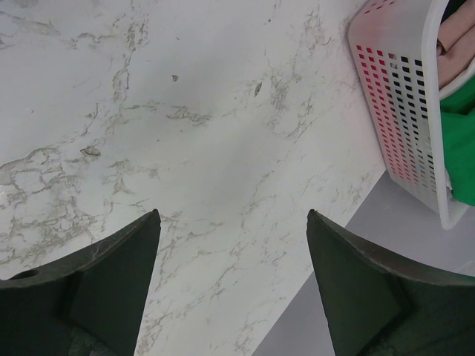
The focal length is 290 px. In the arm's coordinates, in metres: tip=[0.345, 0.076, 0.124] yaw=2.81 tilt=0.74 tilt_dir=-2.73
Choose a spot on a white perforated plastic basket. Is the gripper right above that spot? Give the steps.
White perforated plastic basket: pixel (393, 33)
Spot straight below the gripper: (155, 161)
Error right in the image ≈ 0.186 m
Error up in the image ≈ 0.096 m
Image right, in the arm's axes = (cos(yaw), sin(yaw)) = (cos(2.81), sin(2.81)) = (-0.946, 0.326)
Image up, in the arm's axes = (-sin(yaw), cos(yaw)) = (-0.326, -0.946)
Move = error right · image right + error up · image up = 0.186 · (-0.946, 0.326) + 0.096 · (-0.326, -0.946) = (-0.207, -0.030) m
New position = tip + move = (0.345, 0.076) + (-0.207, -0.030) = (0.138, 0.046) m
Distance to move = √((-0.207)² + (-0.030)²) = 0.209 m
Lined up (within 0.02 m)? 0.209 ≥ 0.02, so no
